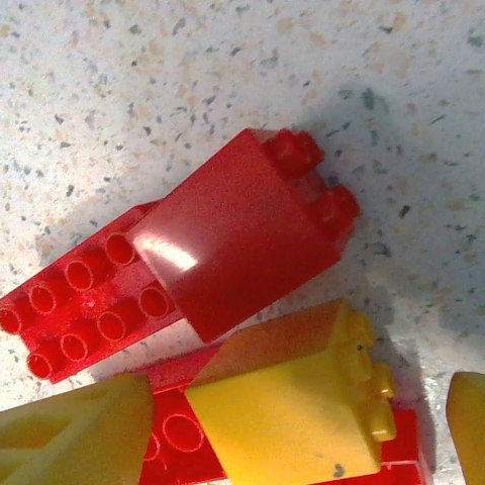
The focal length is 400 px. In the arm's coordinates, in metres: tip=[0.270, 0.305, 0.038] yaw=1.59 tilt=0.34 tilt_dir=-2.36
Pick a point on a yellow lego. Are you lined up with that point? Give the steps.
Yellow lego: at (288, 401)
Going straight down, the gripper lands at: (299, 393)
Error right in the picture ~ -0.002 m
Error up in the picture ~ 0.001 m
Picture right, in the arm's axes = (cos(yaw), sin(yaw)) = (cos(1.59), sin(1.59)) = (-0.019, 1.000)
Picture up, in the arm's axes = (-sin(yaw), cos(yaw)) = (-1.000, -0.019)
Move = error right * picture right + error up * picture up = -0.002 * (-0.019, 1.000) + 0.001 * (-1.000, -0.019) = (-0.001, -0.002) m
Target = tip + move = (0.270, 0.305) + (-0.001, -0.002) = (0.269, 0.303) m
Length of the move = sqrt((-0.001)**2 + (-0.002)**2) = 0.002 m
Lined up (within 0.02 m)? 0.002 < 0.02, so yes
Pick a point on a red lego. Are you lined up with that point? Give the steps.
Red lego: at (255, 224)
Going straight down, the gripper lands at: (299, 393)
Error right in the picture ~ -0.008 m
Error up in the picture ~ 0.041 m
Picture right, in the arm's axes = (cos(yaw), sin(yaw)) = (cos(1.59), sin(1.59)) = (-0.019, 1.000)
Picture up, in the arm's axes = (-sin(yaw), cos(yaw)) = (-1.000, -0.019)
Move = error right * picture right + error up * picture up = -0.008 * (-0.019, 1.000) + 0.041 * (-1.000, -0.019) = (-0.041, -0.009) m
Target = tip + move = (0.270, 0.305) + (-0.041, -0.009) = (0.229, 0.296) m
Length of the move = sqrt((-0.041)**2 + (-0.009)**2) = 0.042 m
Lined up (within 0.02 m)? 0.042 >= 0.02, so no
